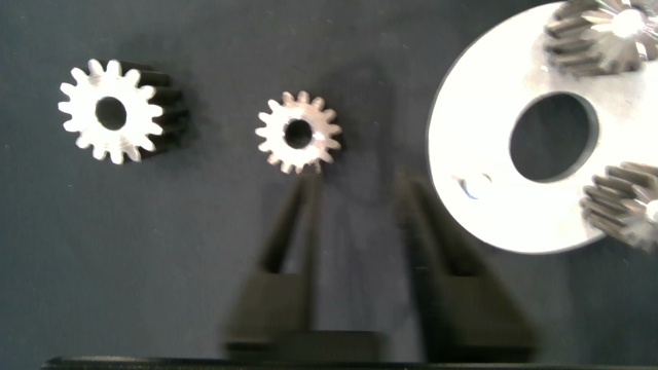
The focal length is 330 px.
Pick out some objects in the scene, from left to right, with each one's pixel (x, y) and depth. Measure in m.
1. metal bevel gear: [115, 109], 0.172 m
2. silver metal gear: [298, 133], 0.190 m
3. round metal plate: [476, 110], 0.187 m
4. silver metal gear: [588, 37], 0.155 m
5. silver metal gear: [622, 204], 0.184 m

